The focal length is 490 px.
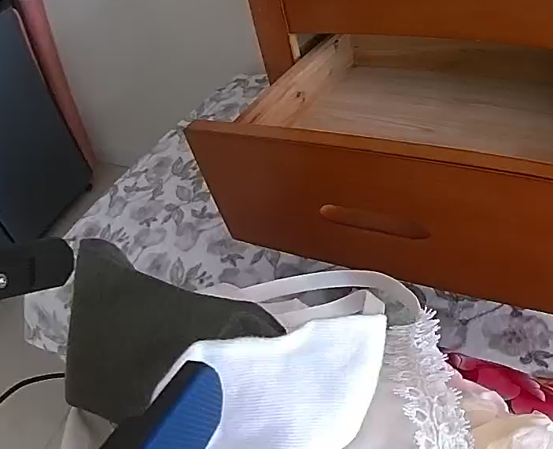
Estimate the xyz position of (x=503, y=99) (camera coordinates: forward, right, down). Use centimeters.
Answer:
(51.4, 26.3, -15.1)

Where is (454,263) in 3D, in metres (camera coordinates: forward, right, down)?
(0.381, 0.146, 0.033)

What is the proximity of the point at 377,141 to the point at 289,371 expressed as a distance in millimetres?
250

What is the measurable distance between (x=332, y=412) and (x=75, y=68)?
1.810 m

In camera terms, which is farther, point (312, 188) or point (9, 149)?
point (9, 149)

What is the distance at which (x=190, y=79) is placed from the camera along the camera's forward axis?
4.343 ft

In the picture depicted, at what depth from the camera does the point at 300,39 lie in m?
0.578

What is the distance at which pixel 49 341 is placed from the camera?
815mm

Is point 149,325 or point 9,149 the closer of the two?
point 149,325

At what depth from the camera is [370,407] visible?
141 millimetres

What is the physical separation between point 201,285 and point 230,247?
7.5 cm

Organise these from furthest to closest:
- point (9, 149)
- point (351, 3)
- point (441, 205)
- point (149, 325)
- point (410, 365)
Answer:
point (9, 149), point (351, 3), point (441, 205), point (149, 325), point (410, 365)

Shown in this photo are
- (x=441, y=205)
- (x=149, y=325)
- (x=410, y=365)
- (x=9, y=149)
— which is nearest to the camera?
(x=410, y=365)

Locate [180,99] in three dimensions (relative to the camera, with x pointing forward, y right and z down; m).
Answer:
(1.408, -0.302, -0.365)

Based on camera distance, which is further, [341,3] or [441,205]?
[341,3]

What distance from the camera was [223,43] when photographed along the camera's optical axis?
1164 mm

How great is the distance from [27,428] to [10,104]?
101.7 centimetres

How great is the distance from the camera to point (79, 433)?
0.238 metres

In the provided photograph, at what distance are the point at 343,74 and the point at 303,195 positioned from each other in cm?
28.7

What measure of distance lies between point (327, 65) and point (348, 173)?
0.283 meters

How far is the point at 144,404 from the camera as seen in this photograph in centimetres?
21.7

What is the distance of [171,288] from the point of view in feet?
0.791

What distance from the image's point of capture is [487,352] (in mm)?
476
